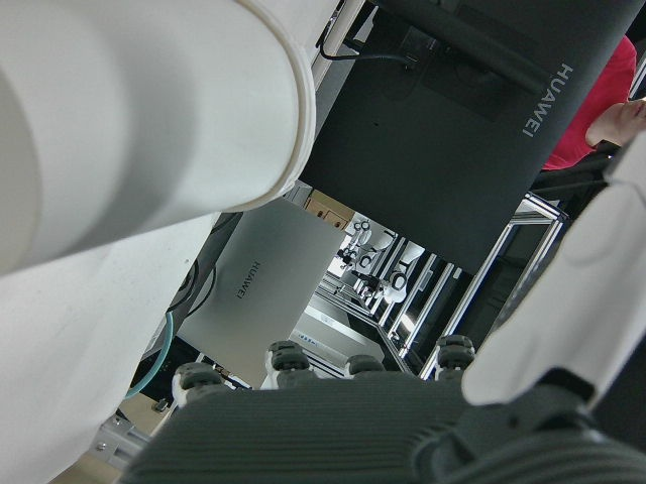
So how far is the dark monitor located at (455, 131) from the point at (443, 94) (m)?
0.055 metres

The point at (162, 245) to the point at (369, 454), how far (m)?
0.293 metres

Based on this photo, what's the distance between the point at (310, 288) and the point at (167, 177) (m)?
0.631 metres

